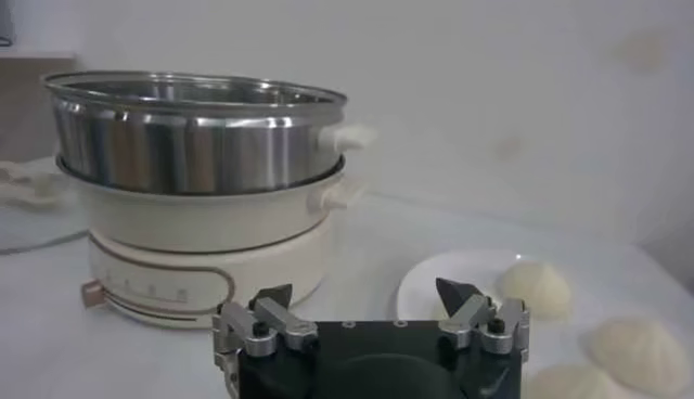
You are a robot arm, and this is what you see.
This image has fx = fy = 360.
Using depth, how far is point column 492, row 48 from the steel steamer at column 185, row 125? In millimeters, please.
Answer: Around 539 mm, point to point.
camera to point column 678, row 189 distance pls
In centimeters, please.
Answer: The camera is 60.7 cm from point column 678, row 189.
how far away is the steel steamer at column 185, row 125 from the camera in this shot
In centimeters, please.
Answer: Around 26.9 cm.
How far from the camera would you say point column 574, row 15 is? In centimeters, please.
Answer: Somewhere near 56.6 cm.
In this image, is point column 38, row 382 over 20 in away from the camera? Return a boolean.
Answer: False
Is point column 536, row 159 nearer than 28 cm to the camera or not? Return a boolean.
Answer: False
